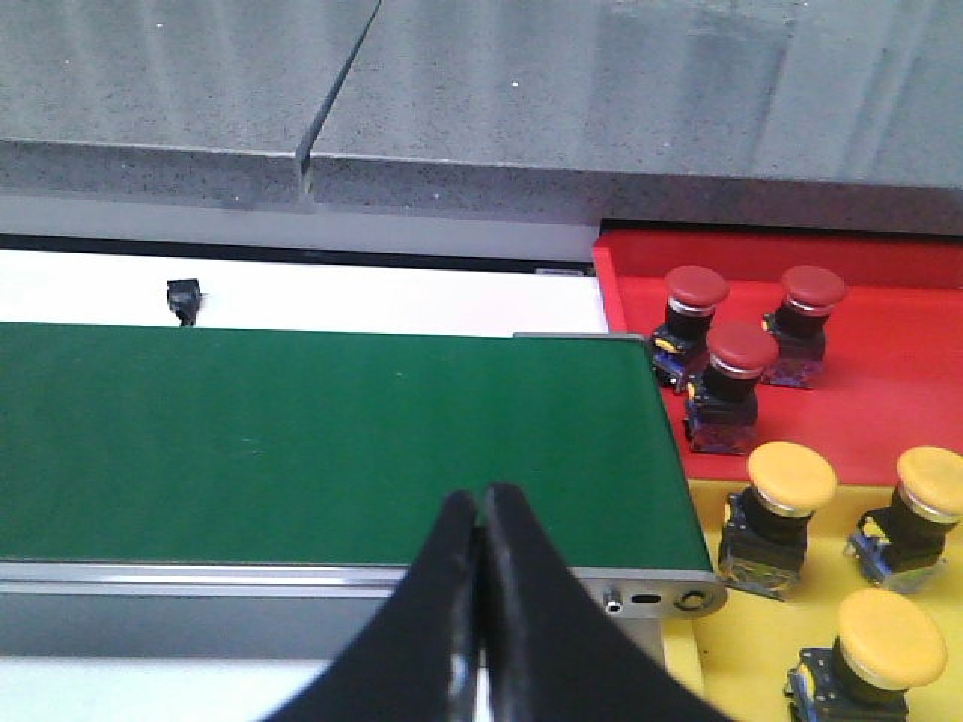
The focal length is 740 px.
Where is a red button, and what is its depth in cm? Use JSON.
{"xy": [697, 286], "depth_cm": 44.7}
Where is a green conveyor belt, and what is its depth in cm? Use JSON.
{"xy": [158, 444], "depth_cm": 34.2}
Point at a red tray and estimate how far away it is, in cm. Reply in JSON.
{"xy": [888, 397], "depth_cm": 48.6}
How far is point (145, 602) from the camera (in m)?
0.31
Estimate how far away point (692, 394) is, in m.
0.43
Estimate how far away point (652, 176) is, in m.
0.53
